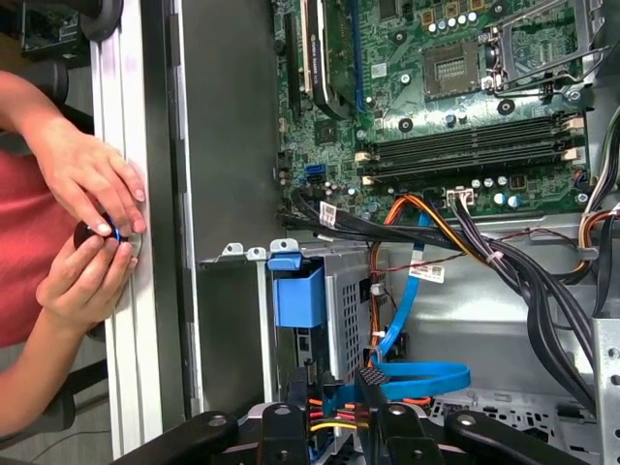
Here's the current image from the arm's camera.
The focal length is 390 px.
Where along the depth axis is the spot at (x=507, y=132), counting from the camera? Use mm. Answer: 283 mm, roughly.
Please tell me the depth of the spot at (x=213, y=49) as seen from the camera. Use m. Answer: I'd estimate 0.264 m.
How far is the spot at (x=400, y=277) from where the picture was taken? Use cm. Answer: Approximately 33.8 cm.
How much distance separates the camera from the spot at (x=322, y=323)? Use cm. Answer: That's 21.1 cm.
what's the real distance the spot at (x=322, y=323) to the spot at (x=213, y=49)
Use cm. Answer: Close to 19.8 cm.
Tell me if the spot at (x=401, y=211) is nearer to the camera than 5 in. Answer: No.
